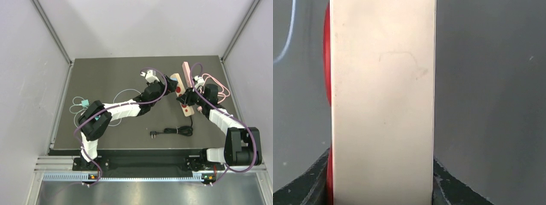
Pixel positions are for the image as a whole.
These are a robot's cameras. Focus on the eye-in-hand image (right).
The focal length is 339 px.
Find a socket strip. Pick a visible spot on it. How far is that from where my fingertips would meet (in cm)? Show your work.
Where the fingertips would meet: at (379, 155), depth ≈ 14.9 cm
Socket strip: at (382, 72), depth ≈ 9.1 cm
Ahead = object depth - fingertip depth = 9.1 - 14.9 = -5.8 cm
Right of the fingertips ≈ 0.2 cm
Down from the fingertips ≈ -3.0 cm
Straight-line distance = sqrt(ahead^2 + right^2 + down^2) = sqrt((-5.8)^2 + 0.2^2 + (-3.0)^2) = 6.5 cm
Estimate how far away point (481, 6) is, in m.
0.255
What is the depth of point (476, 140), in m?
0.237
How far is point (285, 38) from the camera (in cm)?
33.9
